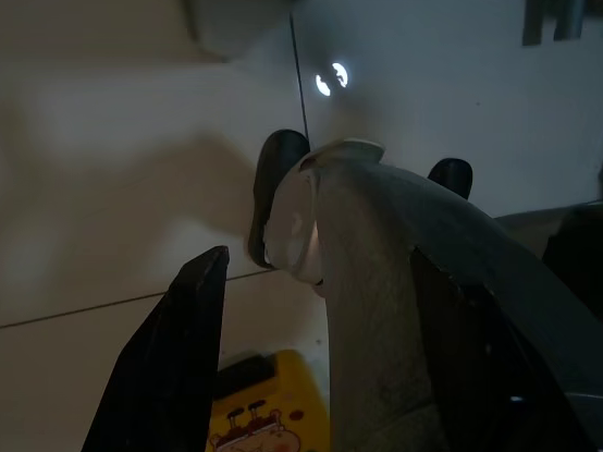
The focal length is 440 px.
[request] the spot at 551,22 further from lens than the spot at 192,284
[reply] yes
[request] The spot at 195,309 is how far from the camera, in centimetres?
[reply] The distance between the lens and the spot at 195,309 is 8.7 centimeters.
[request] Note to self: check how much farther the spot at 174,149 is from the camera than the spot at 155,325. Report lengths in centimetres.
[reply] The difference in camera distance, the spot at 174,149 minus the spot at 155,325, is 46.9 centimeters.
